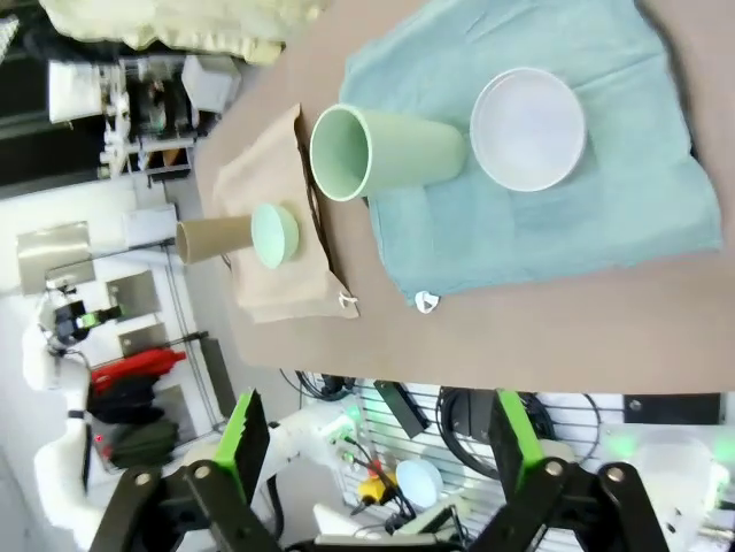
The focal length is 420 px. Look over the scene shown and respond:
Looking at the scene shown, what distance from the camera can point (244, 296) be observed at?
93.9 centimetres

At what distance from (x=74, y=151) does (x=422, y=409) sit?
401.5cm

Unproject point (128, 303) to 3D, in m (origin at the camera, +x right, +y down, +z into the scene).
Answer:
(-2.297, 0.173, 3.536)

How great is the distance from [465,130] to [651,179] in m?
0.21

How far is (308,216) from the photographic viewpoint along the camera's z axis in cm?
69.7

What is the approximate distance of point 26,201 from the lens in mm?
2890

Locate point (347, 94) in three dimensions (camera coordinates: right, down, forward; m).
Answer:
(-0.030, -0.259, 0.532)

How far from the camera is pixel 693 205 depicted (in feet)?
0.89

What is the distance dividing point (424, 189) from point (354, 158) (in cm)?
11.9

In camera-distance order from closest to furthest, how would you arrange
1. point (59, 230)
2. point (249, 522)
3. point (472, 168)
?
point (249, 522)
point (472, 168)
point (59, 230)

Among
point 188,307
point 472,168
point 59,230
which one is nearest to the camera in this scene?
point 472,168

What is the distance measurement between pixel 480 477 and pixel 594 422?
0.29 metres

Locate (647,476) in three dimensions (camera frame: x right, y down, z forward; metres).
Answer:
(0.353, 0.243, 0.408)

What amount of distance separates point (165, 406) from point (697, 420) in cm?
418.9

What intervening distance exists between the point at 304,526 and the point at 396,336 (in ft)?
11.75

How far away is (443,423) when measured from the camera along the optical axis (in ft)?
2.51

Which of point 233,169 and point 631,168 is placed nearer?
point 631,168

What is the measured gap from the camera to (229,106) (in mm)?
2584

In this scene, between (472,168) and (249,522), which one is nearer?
(249,522)

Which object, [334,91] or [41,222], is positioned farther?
[41,222]

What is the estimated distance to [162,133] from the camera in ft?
8.77

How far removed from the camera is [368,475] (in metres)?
0.95

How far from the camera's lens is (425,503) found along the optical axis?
799 millimetres
